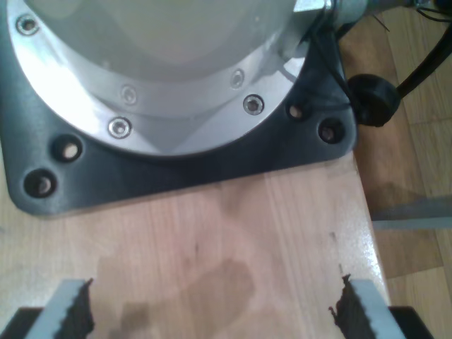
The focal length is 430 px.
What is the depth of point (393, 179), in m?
1.033
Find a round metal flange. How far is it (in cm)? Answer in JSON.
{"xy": [191, 116], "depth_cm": 13.0}
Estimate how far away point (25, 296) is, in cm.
17.2
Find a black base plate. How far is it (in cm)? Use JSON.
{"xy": [104, 176], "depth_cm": 17.6}
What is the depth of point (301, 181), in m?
0.191
